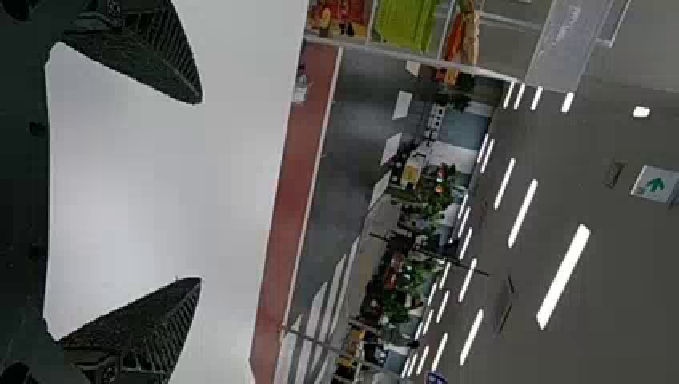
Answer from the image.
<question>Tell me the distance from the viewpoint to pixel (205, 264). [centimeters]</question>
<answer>Maybe 41.9 cm.</answer>
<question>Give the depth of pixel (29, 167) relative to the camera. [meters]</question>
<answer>Close to 0.106 m.</answer>
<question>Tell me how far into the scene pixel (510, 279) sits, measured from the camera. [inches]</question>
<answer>I'd say 222.5 in.</answer>
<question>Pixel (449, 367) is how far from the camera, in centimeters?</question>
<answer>About 767.8 cm from the camera.</answer>
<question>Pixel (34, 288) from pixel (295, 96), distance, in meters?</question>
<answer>I'd say 2.071 m.</answer>
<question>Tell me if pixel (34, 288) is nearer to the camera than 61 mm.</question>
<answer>No.</answer>
